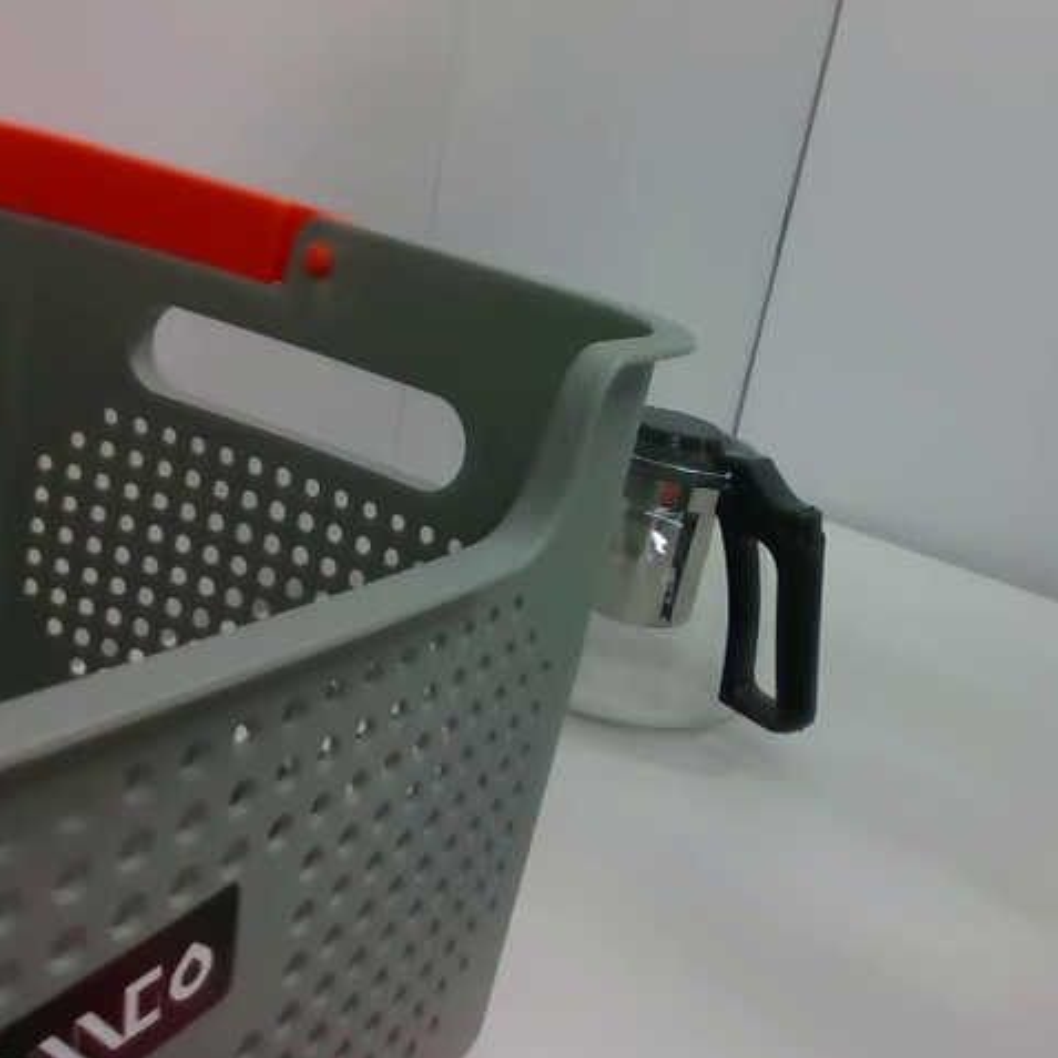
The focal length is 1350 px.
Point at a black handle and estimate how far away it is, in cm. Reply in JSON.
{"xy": [757, 511], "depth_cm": 52.9}
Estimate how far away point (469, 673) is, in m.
0.26
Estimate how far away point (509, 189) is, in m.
0.65
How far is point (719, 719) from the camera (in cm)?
57.9
